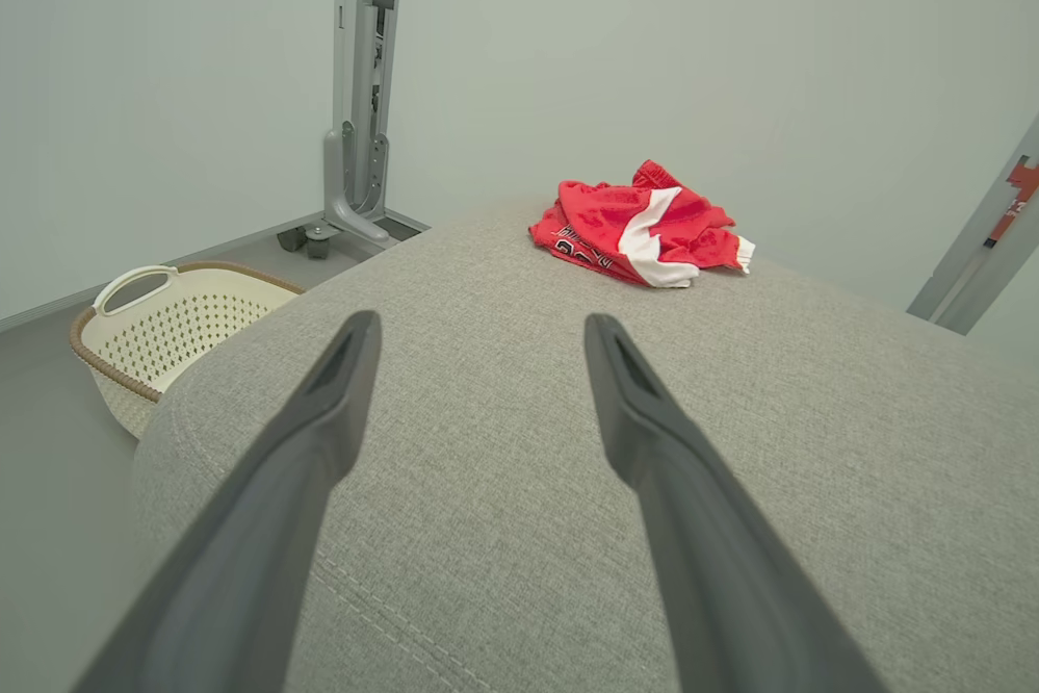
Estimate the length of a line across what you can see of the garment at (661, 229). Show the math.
True span ≈ 17.8 cm
Edges: (559, 192), (749, 261)
Span in the image = √((749 - 559)² + (261 - 192)²) = 202 px
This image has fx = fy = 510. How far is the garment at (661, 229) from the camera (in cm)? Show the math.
Depth = focal length × true span / span in the image = 510 × 17.8 / 202 = 44.9 cm
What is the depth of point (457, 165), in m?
1.004
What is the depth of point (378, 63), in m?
0.980
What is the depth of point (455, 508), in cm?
23.2
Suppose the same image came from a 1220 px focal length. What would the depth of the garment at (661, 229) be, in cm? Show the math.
Depth = focal length × true span / span in the image = 1220 × 17.8 / 202 = 107.5 cm
